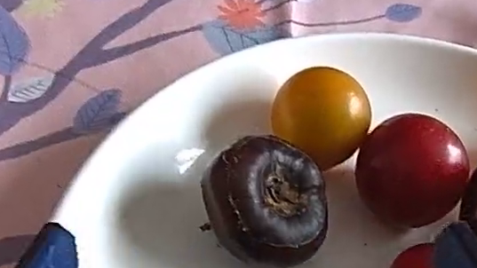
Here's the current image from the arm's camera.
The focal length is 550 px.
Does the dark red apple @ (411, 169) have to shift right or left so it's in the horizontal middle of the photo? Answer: Left.
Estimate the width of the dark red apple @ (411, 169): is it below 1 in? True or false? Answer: False.
